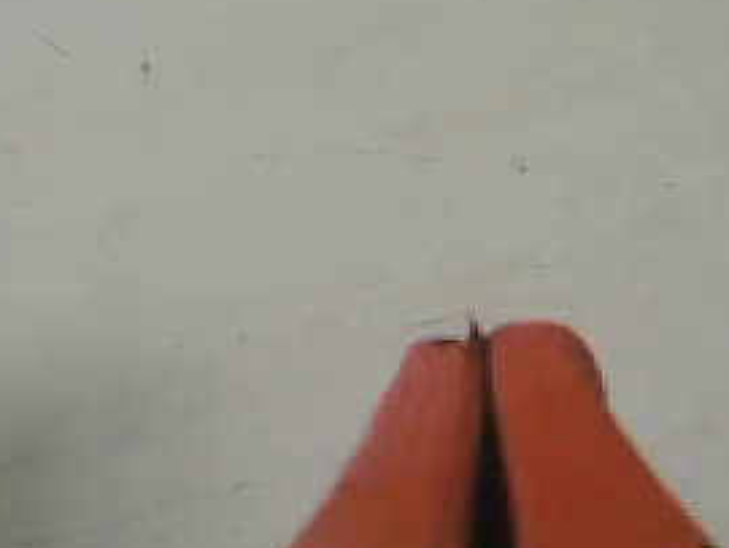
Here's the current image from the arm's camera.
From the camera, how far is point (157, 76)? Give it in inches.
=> 20.6 inches
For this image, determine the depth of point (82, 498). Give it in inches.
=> 14.9 inches
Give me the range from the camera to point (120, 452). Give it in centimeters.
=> 38.5 centimeters
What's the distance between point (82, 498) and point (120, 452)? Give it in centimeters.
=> 1.5 centimeters
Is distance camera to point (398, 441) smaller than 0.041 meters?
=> no
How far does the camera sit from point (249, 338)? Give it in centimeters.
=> 40.1 centimeters
